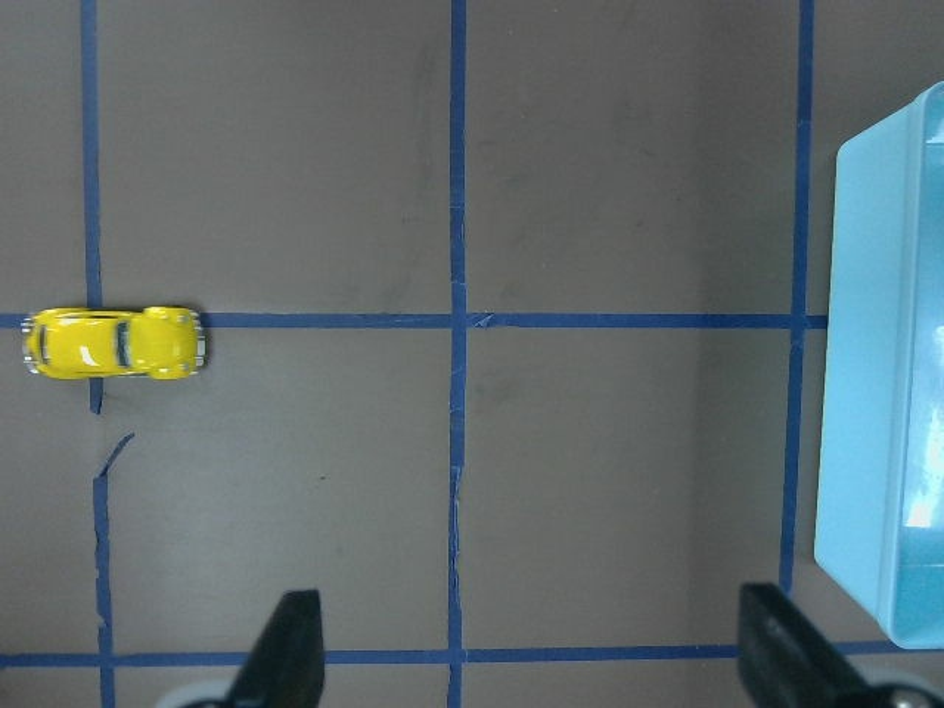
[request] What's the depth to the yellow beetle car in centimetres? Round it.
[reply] around 44cm
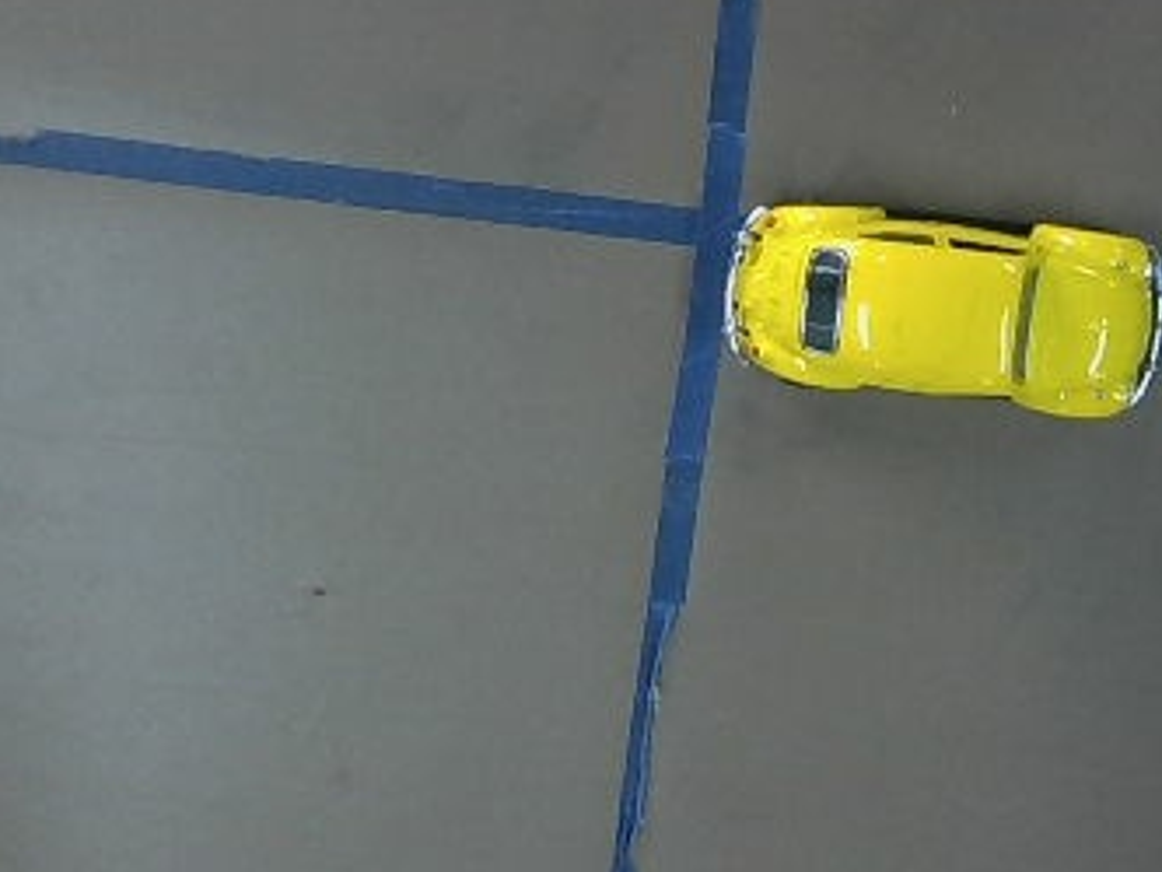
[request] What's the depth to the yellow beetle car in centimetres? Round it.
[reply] around 40cm
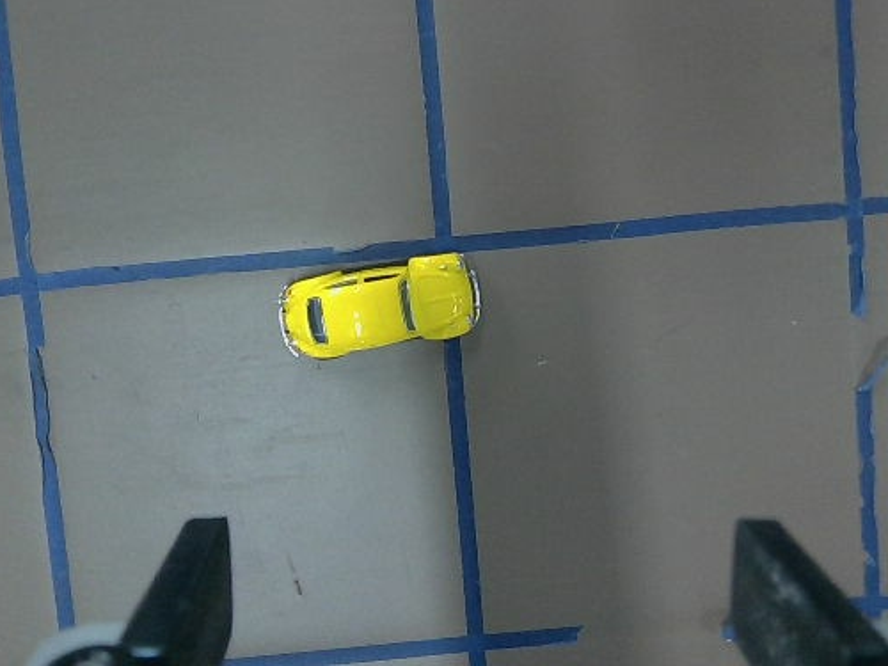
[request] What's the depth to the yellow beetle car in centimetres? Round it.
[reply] around 44cm
